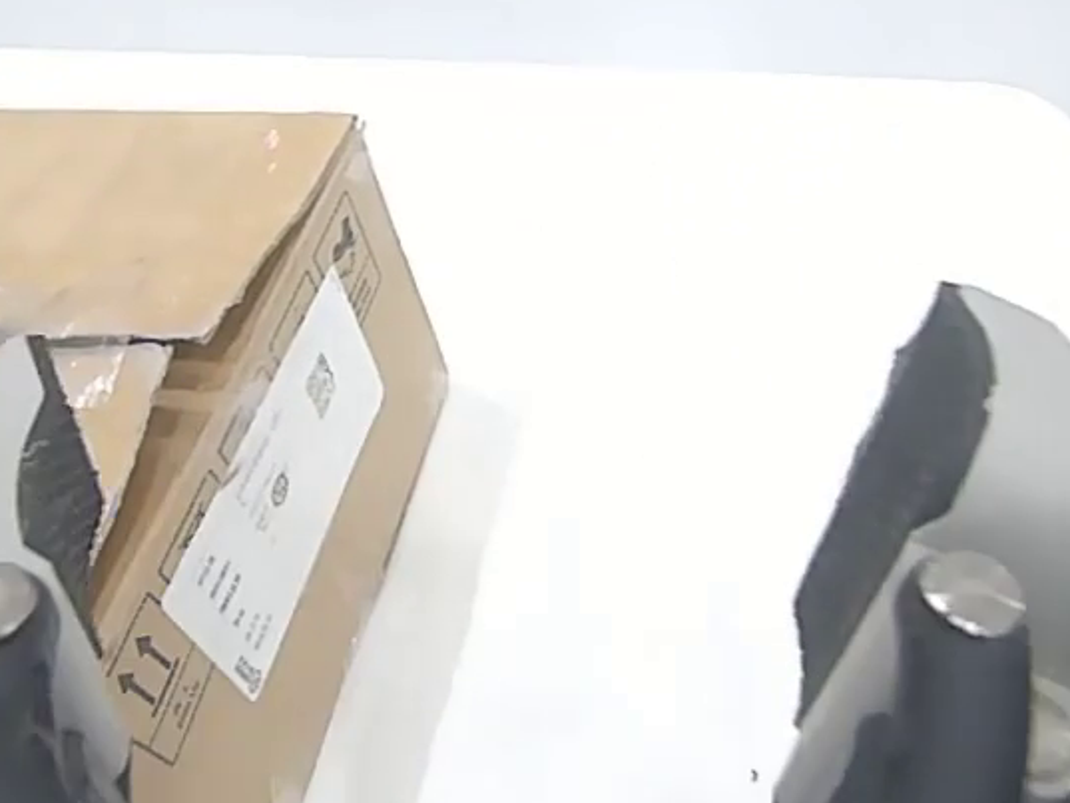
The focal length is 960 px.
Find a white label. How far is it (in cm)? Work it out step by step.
Position in the image: (238, 588)
Edges: (207, 656), (352, 307)
Size in pixels = sqrt((352 - 207)^2 + (656 - 307)^2) = 378 px
Physical size: about 12.7 cm
Depth = focal length * physical size / size in pixels = 960 * 12.7 / 378 = 32.3 cm
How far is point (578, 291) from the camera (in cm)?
49.2
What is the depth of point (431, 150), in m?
0.59
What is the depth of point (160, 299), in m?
0.29
